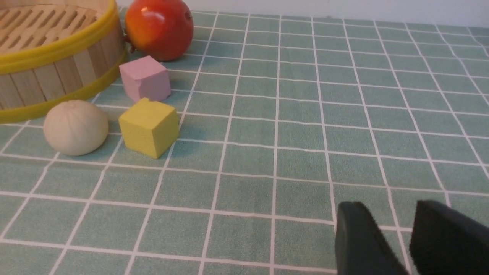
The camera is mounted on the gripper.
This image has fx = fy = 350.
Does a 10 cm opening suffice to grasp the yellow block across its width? yes
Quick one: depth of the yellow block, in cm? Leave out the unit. 29.2
